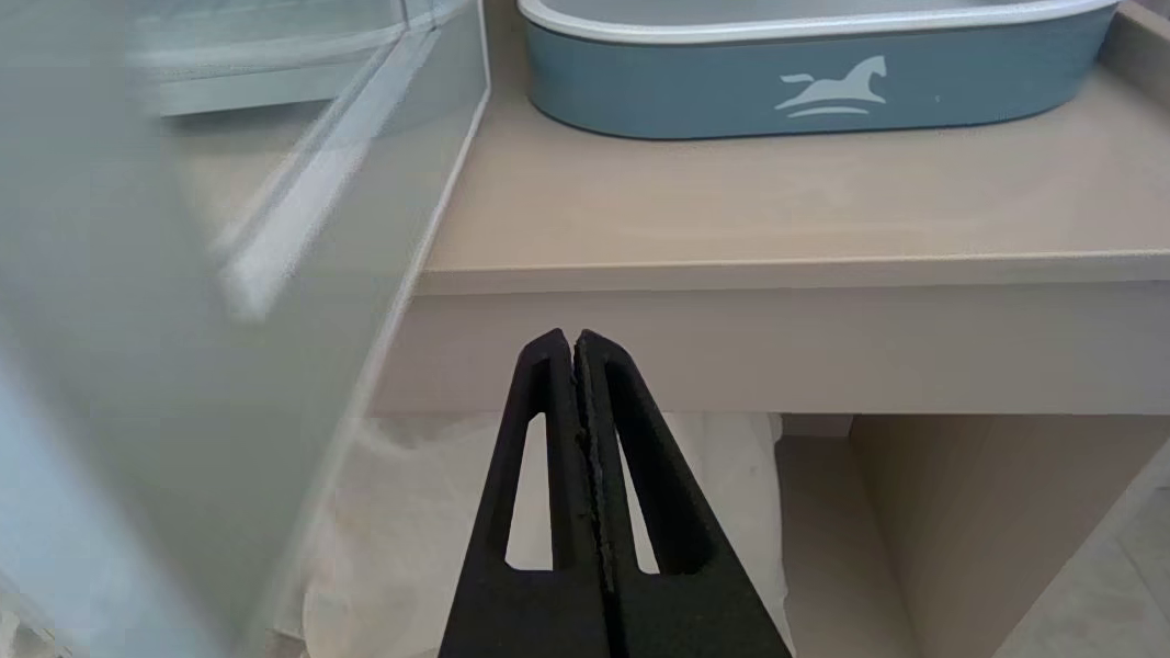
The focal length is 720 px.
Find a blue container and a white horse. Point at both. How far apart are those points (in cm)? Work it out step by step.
Blue container: at (655, 66), depth ≈ 37.6 cm
White horse: at (849, 88), depth ≈ 37.4 cm
Gap across the image ≈ 10.3 cm
Depth gap = 37.6 - 37.4 = 0.2 cm
Total distance = √(gap across the image² + depth gap²) = √(10.3² + 0.2²) = 10.3 cm
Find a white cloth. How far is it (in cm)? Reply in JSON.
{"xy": [392, 530], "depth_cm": 63.3}
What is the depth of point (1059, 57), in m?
0.369
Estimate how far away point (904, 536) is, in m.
0.702
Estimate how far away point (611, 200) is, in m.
0.362
